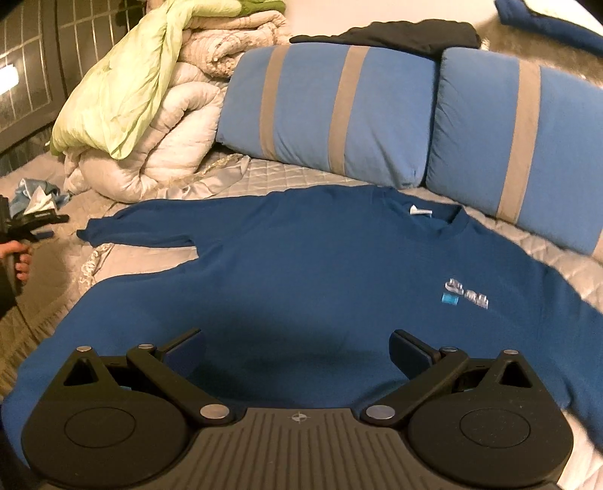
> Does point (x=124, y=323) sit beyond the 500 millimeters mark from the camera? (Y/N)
N.
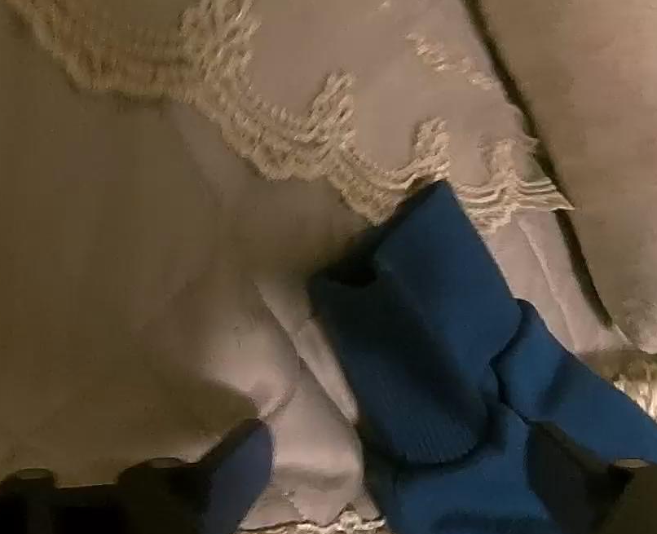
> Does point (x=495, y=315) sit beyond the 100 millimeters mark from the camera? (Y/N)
Y.
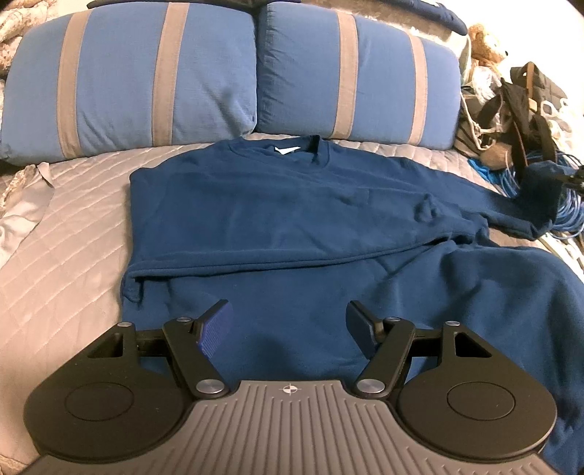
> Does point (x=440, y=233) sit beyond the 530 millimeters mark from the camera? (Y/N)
N.
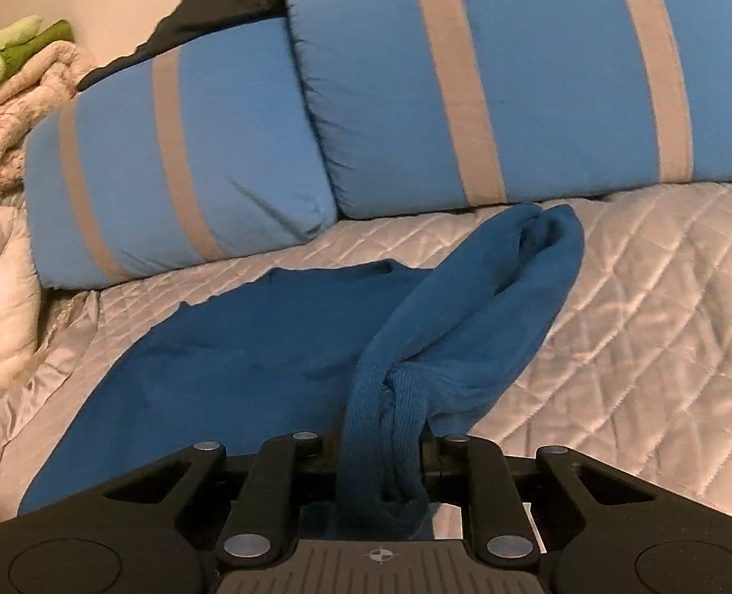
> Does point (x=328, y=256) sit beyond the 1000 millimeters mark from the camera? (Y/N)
N.
